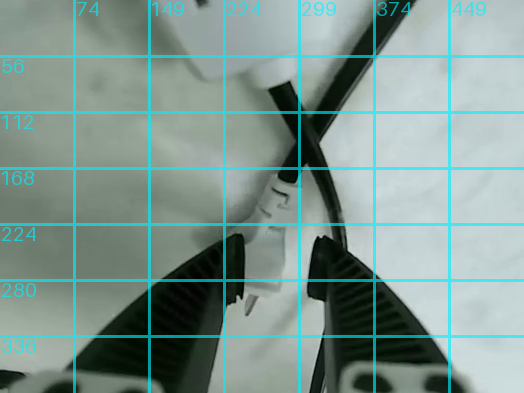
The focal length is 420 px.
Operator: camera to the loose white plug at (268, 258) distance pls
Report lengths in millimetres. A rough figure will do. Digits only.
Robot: 127
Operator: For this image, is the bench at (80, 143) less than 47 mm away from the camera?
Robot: nope
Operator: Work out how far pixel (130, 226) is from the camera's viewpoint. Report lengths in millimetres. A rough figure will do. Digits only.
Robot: 122
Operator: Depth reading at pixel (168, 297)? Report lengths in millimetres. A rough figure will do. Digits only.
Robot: 102
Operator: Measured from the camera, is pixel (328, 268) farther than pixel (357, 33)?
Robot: yep
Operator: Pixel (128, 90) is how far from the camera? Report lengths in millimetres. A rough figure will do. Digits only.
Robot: 96
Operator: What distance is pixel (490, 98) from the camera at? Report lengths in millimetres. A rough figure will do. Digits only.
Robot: 99
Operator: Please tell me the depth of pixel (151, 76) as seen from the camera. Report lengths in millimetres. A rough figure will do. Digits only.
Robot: 93
